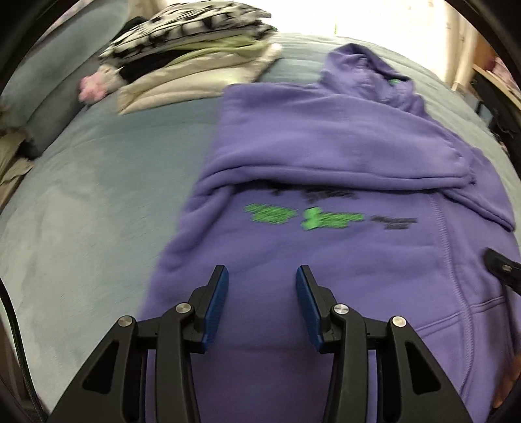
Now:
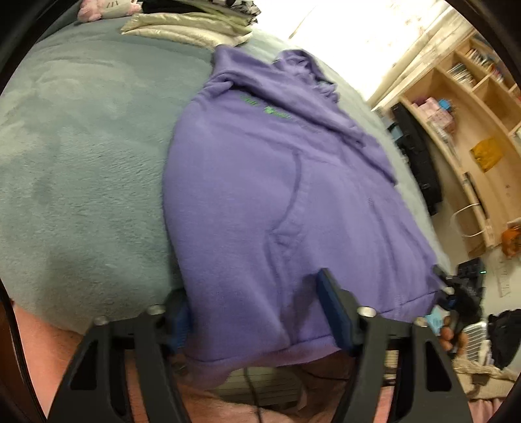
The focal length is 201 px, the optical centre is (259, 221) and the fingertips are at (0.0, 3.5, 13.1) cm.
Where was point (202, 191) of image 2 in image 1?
out of view
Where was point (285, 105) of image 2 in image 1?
[346, 183]
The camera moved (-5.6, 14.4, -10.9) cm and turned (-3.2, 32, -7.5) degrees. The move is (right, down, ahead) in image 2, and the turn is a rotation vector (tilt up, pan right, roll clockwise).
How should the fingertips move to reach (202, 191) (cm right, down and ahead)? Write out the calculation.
Same point in image 1: out of view, so can't triangulate
Estimated depth ≈ 11.6 cm
Right of the camera = (x − centre x) × depth ÷ focal length = (202 − 259) × 11.6 ÷ 201 = -3.3 cm
Down from the camera = (y − centre y) × depth ÷ focal length = (191 − 221) × 11.6 ÷ 201 = -1.7 cm
From the fingertips = (right, down, depth) − fingertips = (-3.3, -1.7, 11.6) − (0.0, 3.5, 13.1) = (-3.3, -5.2, -1.5) cm
Between the fingers? no
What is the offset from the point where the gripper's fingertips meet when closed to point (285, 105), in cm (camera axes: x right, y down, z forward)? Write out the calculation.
Same point in image 1: (346, 183)
Lens distortion: too large to triangulate
Estimated depth ≈ 27.2 cm
Right of the camera ≈ 3.9 cm
Down from the camera ≈ -17.8 cm
From the fingertips = (right, down, depth) − fingertips = (3.9, -17.8, 27.2) − (0.0, 3.5, 13.1) = (3.9, -21.3, 14.1) cm
Between the fingers? no
